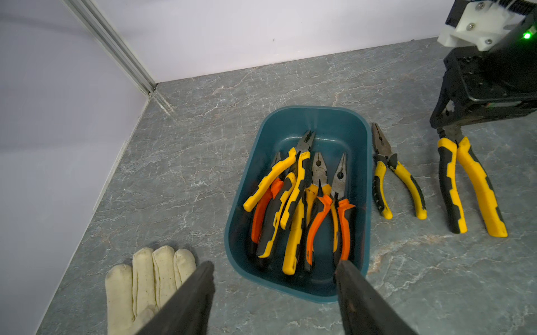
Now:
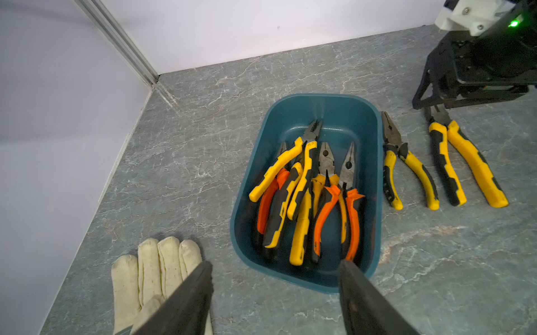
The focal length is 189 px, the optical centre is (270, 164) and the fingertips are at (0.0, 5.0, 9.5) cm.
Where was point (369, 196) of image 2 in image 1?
[359, 206]
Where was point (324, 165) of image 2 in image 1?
[316, 175]
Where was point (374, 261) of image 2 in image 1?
[363, 270]
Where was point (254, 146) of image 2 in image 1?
[249, 156]
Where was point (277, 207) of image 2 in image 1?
[270, 216]
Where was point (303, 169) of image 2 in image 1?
[297, 179]
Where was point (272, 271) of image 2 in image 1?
[265, 281]
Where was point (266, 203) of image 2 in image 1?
[261, 213]
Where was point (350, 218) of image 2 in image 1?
[341, 228]
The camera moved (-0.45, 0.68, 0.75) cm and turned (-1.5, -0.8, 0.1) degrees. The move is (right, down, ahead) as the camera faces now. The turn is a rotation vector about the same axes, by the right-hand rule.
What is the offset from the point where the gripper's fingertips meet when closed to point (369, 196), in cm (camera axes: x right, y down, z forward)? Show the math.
In image 1: (359, 206)
Lens distortion: small
With the camera's turn undone = (359, 206) rotated by (1.5, 0.8, -0.1) degrees = (362, 201)
Parallax in x = 362 − 369 = -7 px, too small to triangulate
Depth by eye ≈ 23.2 cm
Right of the camera ≈ 12.1 cm
Down from the camera ≈ 3.7 cm
Offset = (right, down, depth) − fingertips = (12.1, 3.7, 23.2) − (0.0, 5.0, 9.5) = (12.1, -1.3, 13.7) cm
Is that point where the fingertips would close? no
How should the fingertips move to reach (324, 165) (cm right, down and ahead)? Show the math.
In image 1: (316, 175)
Lens distortion: small
With the camera's turn undone = (316, 175) rotated by (1.5, 0.8, -0.1) degrees = (319, 170)
Parallax in x = 319 − 324 = -5 px, too small to triangulate
Depth by eye ≈ 28.6 cm
Right of the camera ≈ 8.0 cm
Down from the camera ≈ 0.0 cm
Offset = (right, down, depth) − fingertips = (8.0, 0.0, 28.6) − (0.0, 5.0, 9.5) = (8.0, -5.0, 19.1) cm
Is that point where the fingertips would close? no
